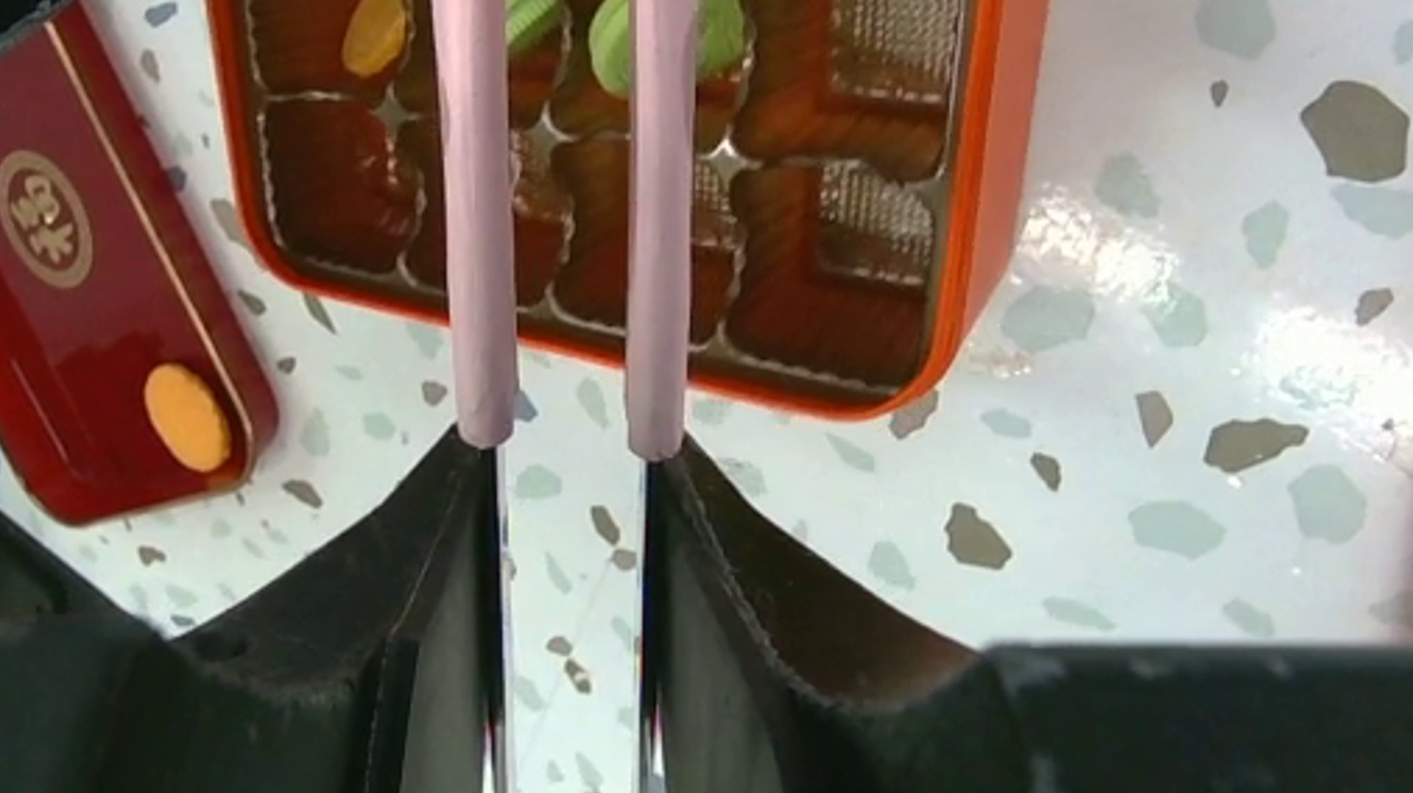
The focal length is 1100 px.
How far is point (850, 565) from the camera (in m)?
0.303
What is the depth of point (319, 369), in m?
0.383
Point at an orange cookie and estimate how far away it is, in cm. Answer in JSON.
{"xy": [185, 414], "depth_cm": 41.3}
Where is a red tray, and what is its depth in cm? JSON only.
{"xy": [32, 213], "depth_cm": 43.1}
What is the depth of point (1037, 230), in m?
0.245
